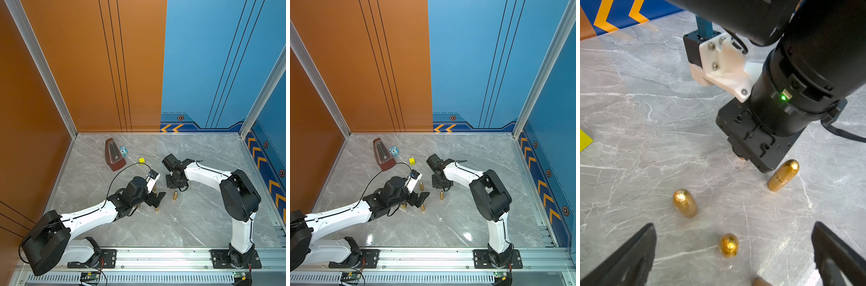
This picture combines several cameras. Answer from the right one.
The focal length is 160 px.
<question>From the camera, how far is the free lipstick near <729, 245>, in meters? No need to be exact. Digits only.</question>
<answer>0.13</answer>
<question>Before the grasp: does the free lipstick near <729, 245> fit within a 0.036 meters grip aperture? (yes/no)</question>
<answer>Yes.</answer>
